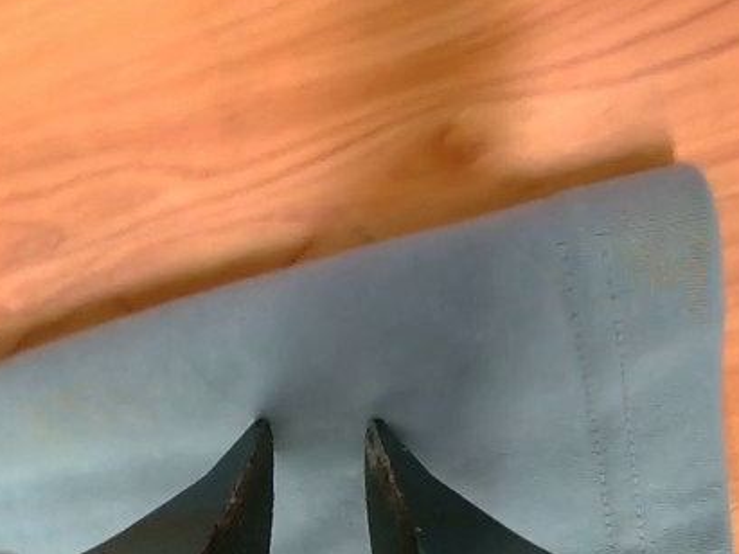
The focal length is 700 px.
1. How far must the end effector move forward until its tips are level with the fabric located at (534, 344)?
0.6 cm
2. Right or left: which way to slide the gripper toward the fabric located at (534, 344)?
1: left 2: right
2
